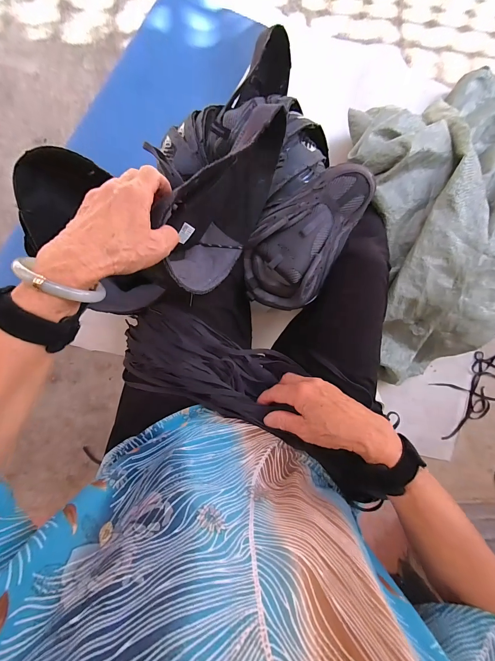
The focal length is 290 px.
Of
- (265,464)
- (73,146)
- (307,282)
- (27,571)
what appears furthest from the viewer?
(73,146)

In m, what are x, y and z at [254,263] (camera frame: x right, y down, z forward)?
(0.011, -0.101, 0.442)

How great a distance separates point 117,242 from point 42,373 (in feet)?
0.432

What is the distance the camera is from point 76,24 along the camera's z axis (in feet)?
2.583

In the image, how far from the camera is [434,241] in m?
0.572

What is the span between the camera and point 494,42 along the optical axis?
0.901 meters

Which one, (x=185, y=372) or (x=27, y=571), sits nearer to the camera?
(x=27, y=571)

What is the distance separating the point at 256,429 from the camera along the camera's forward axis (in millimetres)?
358

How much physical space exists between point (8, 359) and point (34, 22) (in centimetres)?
107.7

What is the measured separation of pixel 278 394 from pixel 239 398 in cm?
5.3

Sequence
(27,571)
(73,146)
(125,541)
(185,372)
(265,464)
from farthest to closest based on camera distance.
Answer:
(73,146)
(185,372)
(265,464)
(125,541)
(27,571)

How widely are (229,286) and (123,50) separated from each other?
0.805 metres

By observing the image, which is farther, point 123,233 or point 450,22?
point 450,22

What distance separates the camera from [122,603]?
17.5 centimetres

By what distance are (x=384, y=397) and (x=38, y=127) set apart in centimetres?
119.9

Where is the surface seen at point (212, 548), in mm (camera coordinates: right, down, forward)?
(-26, 162, 216)

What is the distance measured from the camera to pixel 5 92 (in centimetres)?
75.5

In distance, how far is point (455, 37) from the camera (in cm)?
89.2

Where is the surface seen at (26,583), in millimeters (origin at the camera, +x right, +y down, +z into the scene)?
(-134, 153, 176)

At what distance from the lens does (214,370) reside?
1.295 ft

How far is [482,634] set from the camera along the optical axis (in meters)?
0.234

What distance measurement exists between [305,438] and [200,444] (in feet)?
0.388
